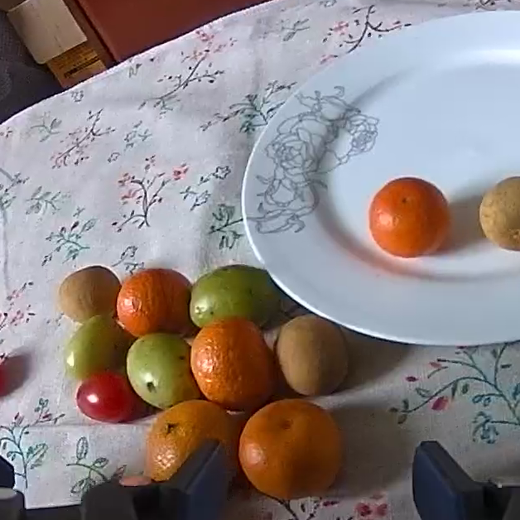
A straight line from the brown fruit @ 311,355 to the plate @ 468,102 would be 15 cm long.
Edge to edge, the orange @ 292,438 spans 3 cm.
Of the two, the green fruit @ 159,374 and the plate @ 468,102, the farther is the plate.
